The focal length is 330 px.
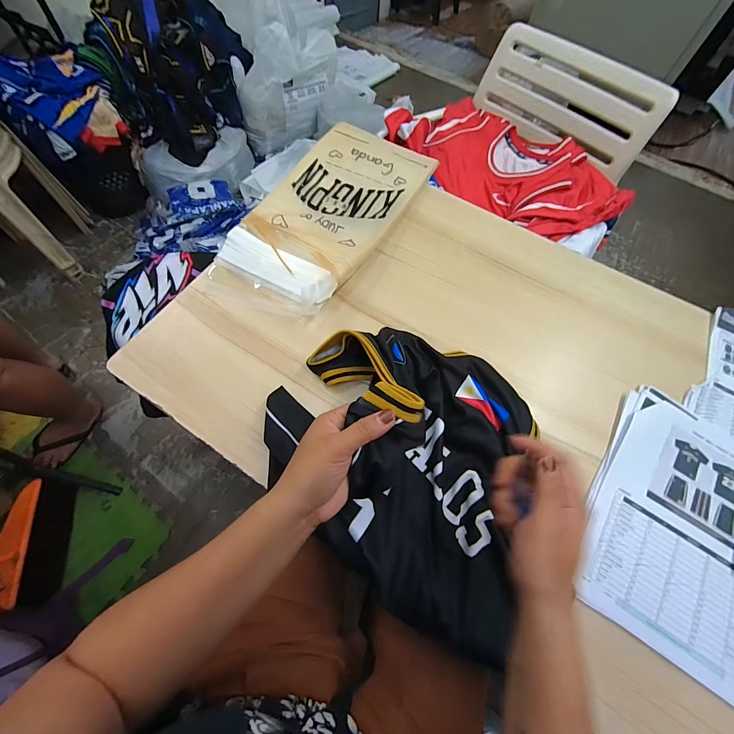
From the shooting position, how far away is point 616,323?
1.756 feet

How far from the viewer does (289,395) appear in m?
0.444

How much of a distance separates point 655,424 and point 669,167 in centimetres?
247.5

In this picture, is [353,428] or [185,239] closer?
[353,428]

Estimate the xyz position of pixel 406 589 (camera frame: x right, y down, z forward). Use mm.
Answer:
(44, 245, 361)

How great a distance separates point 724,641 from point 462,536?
282 millimetres

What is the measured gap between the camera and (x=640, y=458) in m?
0.420

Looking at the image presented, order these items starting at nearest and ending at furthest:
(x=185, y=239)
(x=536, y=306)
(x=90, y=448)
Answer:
(x=536, y=306)
(x=90, y=448)
(x=185, y=239)

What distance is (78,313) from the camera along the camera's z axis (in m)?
1.264

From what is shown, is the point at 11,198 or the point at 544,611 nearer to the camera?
the point at 544,611

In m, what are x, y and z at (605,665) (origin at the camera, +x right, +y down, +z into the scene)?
(0.247, 0.309, 0.340)

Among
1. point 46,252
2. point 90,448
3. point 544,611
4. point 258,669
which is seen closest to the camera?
point 544,611

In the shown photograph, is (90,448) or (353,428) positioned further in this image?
(90,448)

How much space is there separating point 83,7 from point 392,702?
2470 millimetres

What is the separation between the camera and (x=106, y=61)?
1.156 m

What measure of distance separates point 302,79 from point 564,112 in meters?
1.299

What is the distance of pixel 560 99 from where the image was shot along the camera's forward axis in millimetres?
801

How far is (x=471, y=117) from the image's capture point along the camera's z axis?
889 mm

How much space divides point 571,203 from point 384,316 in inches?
21.24

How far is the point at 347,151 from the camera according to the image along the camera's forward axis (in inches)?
25.27

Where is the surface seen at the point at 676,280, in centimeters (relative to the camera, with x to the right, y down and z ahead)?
(151.3, -42.3, 160.7)

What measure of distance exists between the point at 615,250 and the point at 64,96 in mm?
2389

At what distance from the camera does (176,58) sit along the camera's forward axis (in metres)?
1.273
